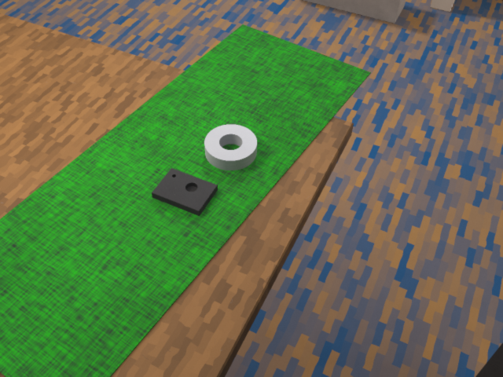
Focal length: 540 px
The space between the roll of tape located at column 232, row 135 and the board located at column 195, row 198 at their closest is 35 mm.
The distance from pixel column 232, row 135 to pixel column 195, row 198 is 119 mm.
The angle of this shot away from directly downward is 42°.
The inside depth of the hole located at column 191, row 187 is 7 mm.
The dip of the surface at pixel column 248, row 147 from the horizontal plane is 0°.
